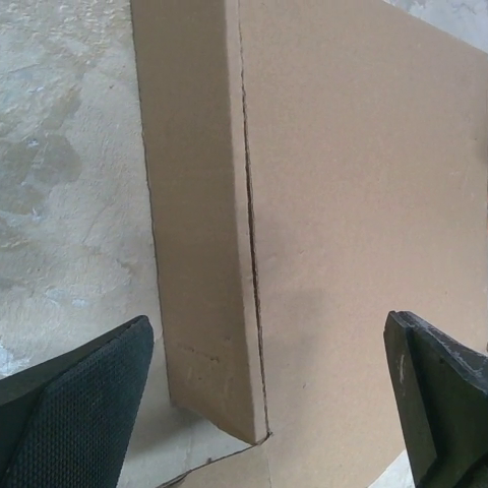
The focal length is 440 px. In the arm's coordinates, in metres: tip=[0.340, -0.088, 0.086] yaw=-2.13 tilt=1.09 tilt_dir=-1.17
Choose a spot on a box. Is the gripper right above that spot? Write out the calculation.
Box: at (317, 99)
Where the gripper would land: (227, 310)
Gap right in the image: about 0.038 m
Gap up in the image: about 0.085 m
Image right, in the arm's axes = (cos(yaw), sin(yaw)) = (cos(-2.13), sin(-2.13)) = (-0.531, -0.848)
Image up, in the arm's axes = (-sin(yaw), cos(yaw)) = (0.848, -0.531)
Move = gap right * image right + gap up * image up = 0.038 * (-0.531, -0.848) + 0.085 * (0.848, -0.531) = (0.052, -0.077) m
Goal = tip + move = (0.340, -0.088) + (0.052, -0.077) = (0.392, -0.165) m
Distance to move = sqrt(0.052^2 + (-0.077)^2) = 0.093 m
Lined up (within 0.02 m)? 0.093 >= 0.02, so no
